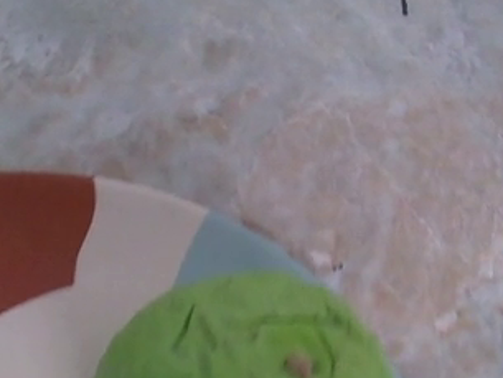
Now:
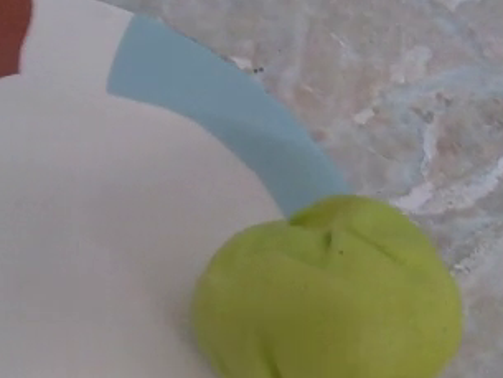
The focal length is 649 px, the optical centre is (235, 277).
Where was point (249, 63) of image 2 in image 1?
[328, 258]
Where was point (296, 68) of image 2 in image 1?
[378, 263]
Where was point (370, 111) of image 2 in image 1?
[453, 314]
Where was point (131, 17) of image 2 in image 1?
[204, 216]
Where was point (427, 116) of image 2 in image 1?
out of view
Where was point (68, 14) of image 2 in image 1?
[134, 212]
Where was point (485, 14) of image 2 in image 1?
out of view
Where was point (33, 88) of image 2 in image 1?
[88, 302]
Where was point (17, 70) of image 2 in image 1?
[71, 281]
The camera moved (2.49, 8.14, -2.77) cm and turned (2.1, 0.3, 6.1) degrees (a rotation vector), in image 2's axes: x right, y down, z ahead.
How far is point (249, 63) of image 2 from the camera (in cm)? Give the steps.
Same point in image 1: (328, 258)
Lens distortion: small
Corrected for the turn = (328, 258) rotated by (-2.1, -0.3, -6.1) degrees = (323, 272)
Disparity in y = 272 - 63 = 209 px
Pixels from centre = 272 - 277 = -5 px
Depth = (focal length * move down - pixels from centre * move ahead) / disparity = (649 * 8.14 - (-5) * (-2.77)) / 209 = (5282.86 - 13.85) / 209 = 5269.01 / 209 = 25.2 cm
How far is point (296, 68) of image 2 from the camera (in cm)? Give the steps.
Same point in image 1: (378, 263)
Lens distortion: small
Corrected for the turn = (378, 263) rotated by (-2.1, -0.3, -6.1) degrees = (373, 272)
Disparity in y = 272 - 68 = 204 px
Pixels from centre = 272 - 277 = -5 px
Depth = (focal length * move down - pixels from centre * move ahead) / disparity = (649 * 8.14 - (-5) * (-2.77)) / 204 = (5282.86 - 13.85) / 204 = 5269.01 / 204 = 25.8 cm
